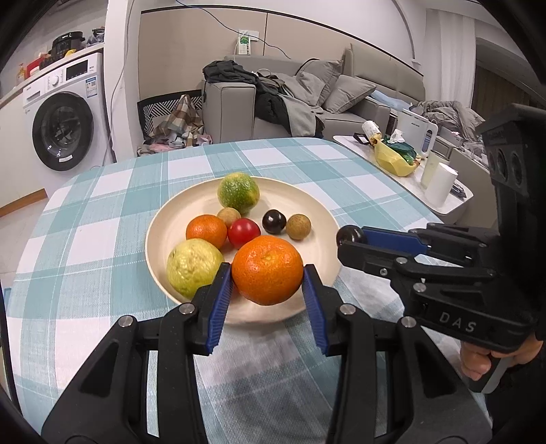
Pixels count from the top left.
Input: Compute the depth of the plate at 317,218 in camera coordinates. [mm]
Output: 261 millimetres
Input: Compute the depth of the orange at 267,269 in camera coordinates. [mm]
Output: 106 millimetres
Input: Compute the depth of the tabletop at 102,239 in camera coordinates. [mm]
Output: 216 millimetres
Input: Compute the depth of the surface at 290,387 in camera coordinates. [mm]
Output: 122 millimetres
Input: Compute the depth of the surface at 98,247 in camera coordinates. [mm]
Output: 205 millimetres
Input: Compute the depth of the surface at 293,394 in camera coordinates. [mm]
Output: 117 millimetres
